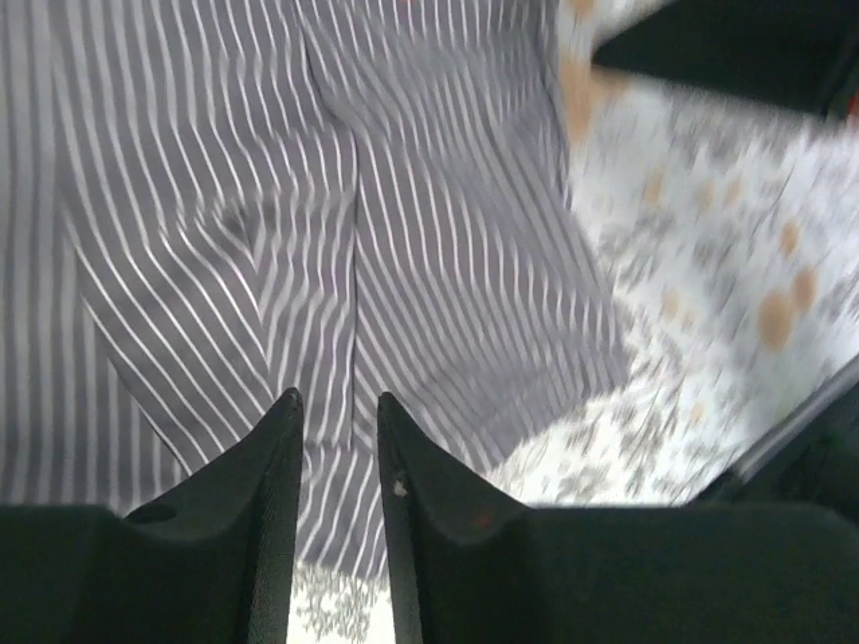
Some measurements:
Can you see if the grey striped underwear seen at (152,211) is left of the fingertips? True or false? true
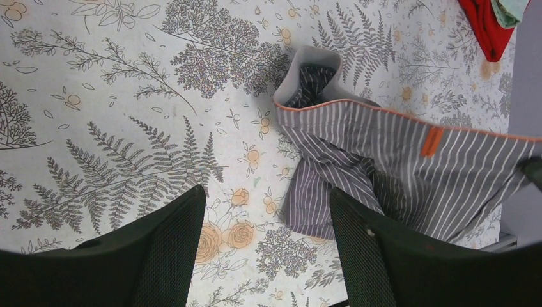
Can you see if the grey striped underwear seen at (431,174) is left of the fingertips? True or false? false
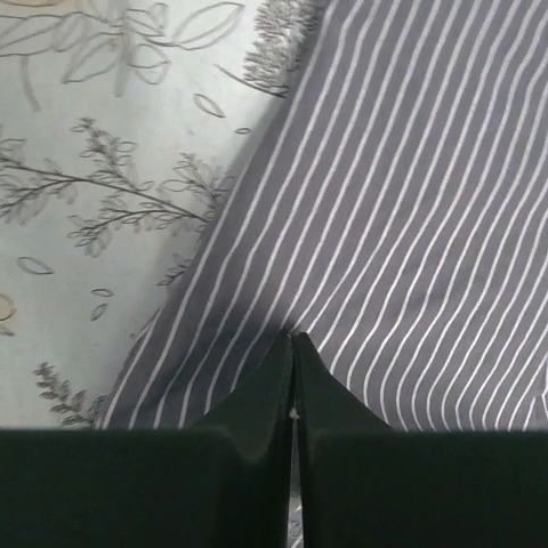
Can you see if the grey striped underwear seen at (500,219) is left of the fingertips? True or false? false
